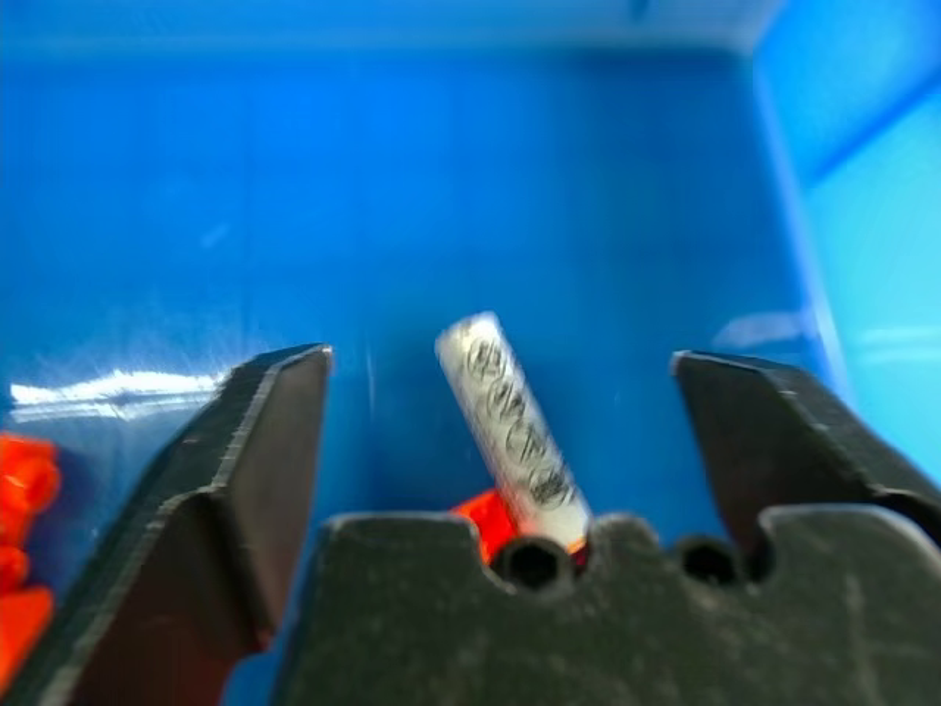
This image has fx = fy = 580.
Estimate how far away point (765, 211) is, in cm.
13.8
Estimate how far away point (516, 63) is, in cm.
14.5
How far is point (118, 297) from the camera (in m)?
0.121
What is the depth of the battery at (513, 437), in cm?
11.1
